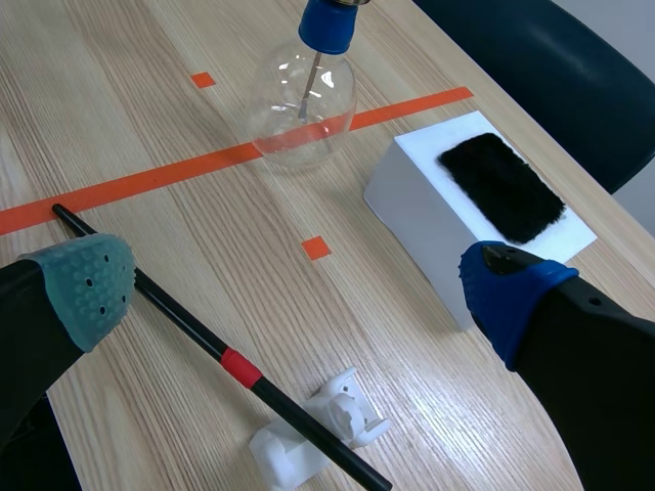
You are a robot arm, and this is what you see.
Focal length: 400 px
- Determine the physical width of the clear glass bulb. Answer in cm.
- 8.8 cm
